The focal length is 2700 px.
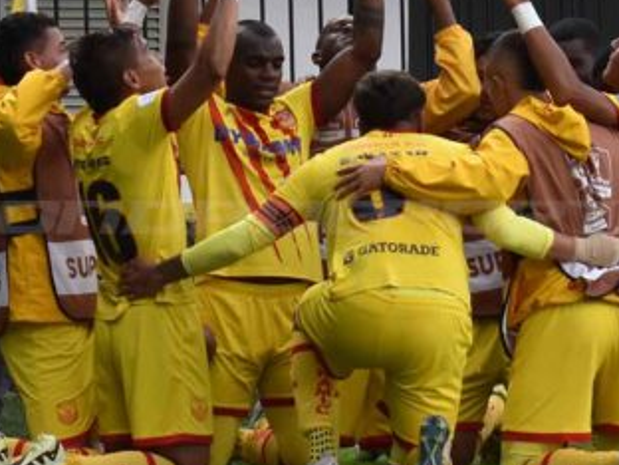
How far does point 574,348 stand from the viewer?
894 cm

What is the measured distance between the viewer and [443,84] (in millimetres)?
9694

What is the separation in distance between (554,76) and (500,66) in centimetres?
38

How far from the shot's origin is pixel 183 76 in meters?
8.99

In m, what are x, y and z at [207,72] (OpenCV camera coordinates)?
(-0.33, -0.52, 8.84)

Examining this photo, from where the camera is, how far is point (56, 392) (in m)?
9.55

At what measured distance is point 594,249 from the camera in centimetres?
893

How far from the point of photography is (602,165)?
9120mm

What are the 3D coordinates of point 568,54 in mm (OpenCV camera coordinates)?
(938, -643, 9757)

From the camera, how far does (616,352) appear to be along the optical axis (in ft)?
29.6

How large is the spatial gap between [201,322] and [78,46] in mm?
1047

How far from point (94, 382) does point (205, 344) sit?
0.44 metres

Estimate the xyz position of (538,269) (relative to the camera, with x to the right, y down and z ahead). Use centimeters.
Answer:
(77, 12, 908)

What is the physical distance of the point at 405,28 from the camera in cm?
1456

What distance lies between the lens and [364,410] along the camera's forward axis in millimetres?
9977

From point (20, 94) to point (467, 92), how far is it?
158 centimetres

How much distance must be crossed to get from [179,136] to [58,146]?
1.49 feet

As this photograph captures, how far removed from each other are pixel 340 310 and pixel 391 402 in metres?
0.41
